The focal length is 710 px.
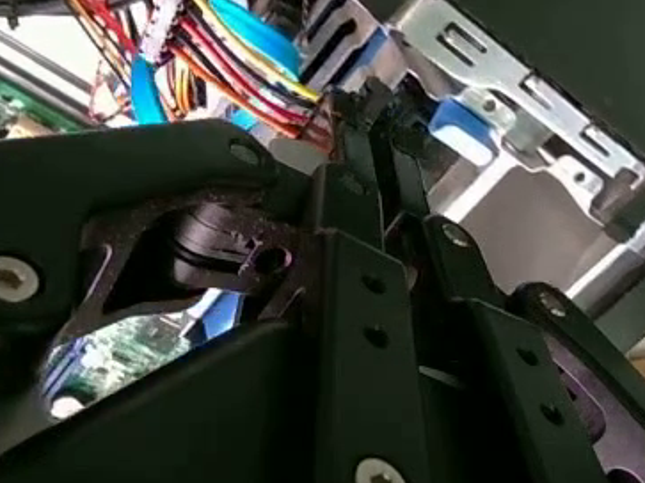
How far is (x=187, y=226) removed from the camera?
0.108 metres

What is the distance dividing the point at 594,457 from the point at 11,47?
0.985ft

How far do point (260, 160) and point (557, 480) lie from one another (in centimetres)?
6.4

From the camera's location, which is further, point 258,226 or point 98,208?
point 258,226

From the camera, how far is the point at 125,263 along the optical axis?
0.102 m

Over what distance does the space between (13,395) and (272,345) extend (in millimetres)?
29

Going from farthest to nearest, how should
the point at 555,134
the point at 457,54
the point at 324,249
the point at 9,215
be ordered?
the point at 555,134
the point at 457,54
the point at 324,249
the point at 9,215

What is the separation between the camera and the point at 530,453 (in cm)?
7.9

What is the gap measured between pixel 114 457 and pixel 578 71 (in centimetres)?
13.4

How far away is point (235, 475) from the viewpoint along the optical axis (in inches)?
2.70

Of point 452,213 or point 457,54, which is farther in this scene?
point 452,213

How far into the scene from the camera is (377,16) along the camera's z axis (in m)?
0.151

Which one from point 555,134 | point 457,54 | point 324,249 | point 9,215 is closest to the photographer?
point 9,215

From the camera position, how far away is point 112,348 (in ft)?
1.308

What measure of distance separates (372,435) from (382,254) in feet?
0.116

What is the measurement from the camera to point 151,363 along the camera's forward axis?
40.8 centimetres

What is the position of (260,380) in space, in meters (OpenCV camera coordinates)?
(-0.007, 0.016, 0.080)

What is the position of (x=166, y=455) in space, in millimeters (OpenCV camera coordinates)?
(-15, 20, 67)

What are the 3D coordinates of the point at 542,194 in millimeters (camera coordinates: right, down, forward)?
(81, -18, 259)

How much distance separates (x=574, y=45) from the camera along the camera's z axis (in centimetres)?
15.4

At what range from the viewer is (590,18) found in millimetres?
151

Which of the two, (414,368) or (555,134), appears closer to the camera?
(414,368)

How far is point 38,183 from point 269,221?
39mm
